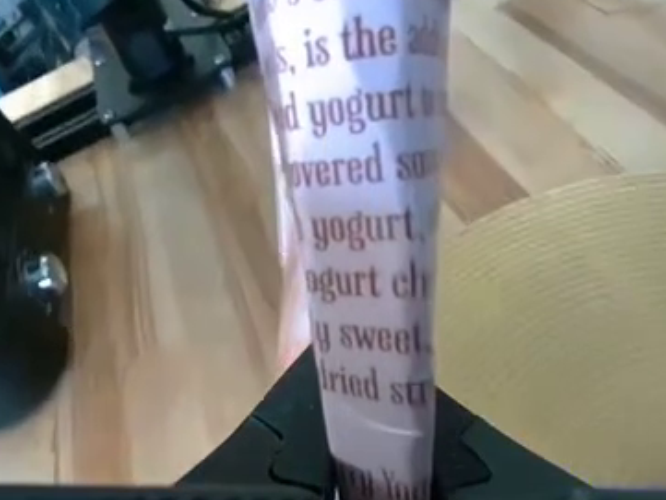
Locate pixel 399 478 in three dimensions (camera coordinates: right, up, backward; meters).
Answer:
(0.007, -0.024, -0.063)

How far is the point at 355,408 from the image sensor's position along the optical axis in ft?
0.206

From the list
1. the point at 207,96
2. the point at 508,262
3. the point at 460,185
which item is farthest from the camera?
the point at 207,96

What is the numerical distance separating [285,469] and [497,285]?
0.904 feet

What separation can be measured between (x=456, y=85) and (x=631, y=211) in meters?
0.165

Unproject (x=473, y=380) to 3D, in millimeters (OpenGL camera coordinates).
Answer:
(67, -63, -290)

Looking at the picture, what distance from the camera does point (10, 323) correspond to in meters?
0.329

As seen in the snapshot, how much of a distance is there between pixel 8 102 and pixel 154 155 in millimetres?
240

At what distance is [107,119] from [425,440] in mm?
509

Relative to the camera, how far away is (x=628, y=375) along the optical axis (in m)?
0.273

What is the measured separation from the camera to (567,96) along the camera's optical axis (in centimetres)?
40.0

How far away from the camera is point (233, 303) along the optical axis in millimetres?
369

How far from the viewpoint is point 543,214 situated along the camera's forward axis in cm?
34.2

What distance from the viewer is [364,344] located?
60 millimetres

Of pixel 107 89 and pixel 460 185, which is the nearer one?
pixel 460 185

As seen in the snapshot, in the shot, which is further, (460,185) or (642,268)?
(460,185)

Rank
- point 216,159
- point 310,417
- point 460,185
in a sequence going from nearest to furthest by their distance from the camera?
point 310,417 → point 460,185 → point 216,159

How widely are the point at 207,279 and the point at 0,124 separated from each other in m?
0.200

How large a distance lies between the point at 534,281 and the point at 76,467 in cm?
27.0

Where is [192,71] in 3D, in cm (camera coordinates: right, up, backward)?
(-12.3, 15.6, -52.0)

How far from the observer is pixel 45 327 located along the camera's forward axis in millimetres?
357

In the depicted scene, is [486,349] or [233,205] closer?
[486,349]

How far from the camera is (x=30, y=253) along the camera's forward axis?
1.245 feet
